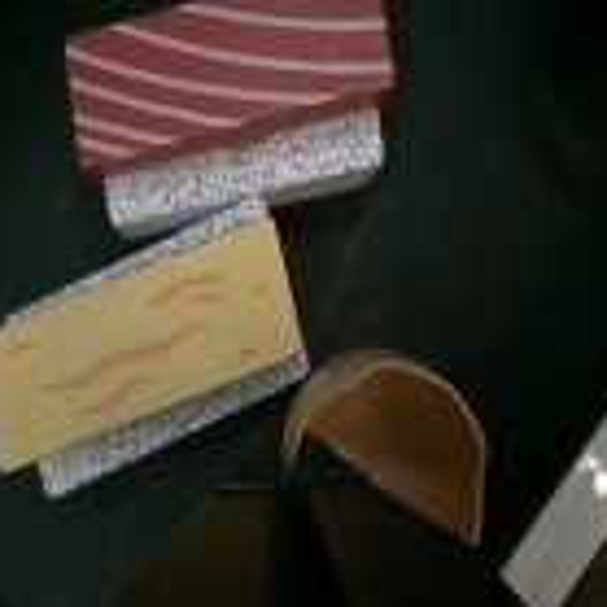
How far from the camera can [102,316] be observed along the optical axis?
0.133 m

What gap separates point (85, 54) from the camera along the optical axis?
5.50 inches

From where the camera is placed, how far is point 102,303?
134mm

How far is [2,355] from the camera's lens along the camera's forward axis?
13.2 centimetres
